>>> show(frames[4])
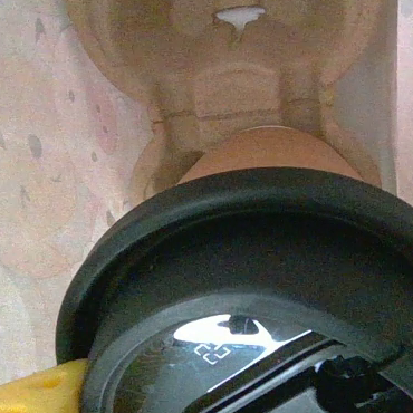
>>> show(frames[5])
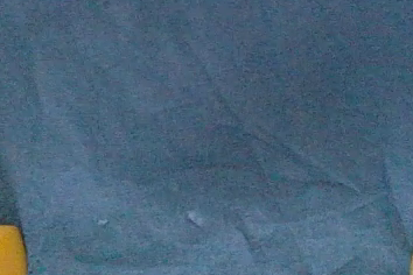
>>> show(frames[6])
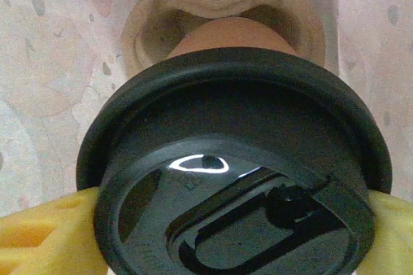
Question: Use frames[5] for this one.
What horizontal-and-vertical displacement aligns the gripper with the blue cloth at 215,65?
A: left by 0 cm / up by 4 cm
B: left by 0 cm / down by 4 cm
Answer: A

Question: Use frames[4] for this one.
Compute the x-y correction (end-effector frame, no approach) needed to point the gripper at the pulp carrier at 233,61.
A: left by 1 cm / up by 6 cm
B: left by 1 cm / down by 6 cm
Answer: A

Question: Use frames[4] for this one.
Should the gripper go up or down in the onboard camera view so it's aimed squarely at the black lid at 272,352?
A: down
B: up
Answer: B

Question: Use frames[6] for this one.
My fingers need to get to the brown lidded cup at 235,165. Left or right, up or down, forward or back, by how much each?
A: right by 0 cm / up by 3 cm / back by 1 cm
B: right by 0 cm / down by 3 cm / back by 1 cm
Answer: A

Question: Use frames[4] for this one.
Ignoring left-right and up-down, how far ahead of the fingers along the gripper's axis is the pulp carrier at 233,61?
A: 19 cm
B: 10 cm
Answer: B

